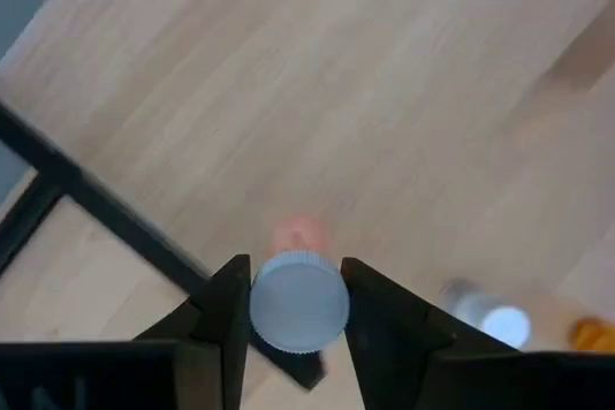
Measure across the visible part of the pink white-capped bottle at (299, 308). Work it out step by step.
Actual span ≈ 2.7 cm
Opposite edges: (275, 251), (318, 350)
Span in pixels = √((318 − 275)² + (350 − 251)²) = 108 px
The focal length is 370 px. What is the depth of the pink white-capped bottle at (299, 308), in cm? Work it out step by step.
Depth = focal length × actual span / span in pixels = 370 × 2.7 / 108 = 9.3 cm
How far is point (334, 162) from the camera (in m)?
0.17
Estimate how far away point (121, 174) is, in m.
0.17
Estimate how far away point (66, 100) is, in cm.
16.8
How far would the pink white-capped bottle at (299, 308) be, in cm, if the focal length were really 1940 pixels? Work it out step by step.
Depth = focal length × actual span / span in pixels = 1940 × 2.7 / 108 = 48.5 cm
